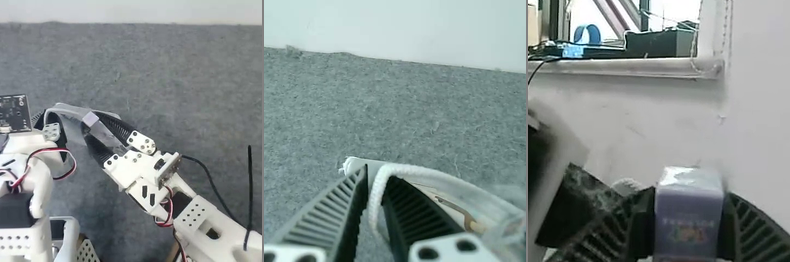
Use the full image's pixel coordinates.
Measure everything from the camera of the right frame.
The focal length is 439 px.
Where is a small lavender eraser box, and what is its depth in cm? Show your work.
Position in the image: (685, 253)
Edges: (653, 254), (716, 259)
Size in the image = √((716 - 653)² + (259 - 254)²) = 63 px
Physical size ≈ 1.7 cm
Depth = focal length × physical size / size in the image = 439 × 1.7 / 63 = 11.8 cm
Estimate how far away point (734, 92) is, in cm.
64.2
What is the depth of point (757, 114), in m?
0.606
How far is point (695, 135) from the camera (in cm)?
70.5
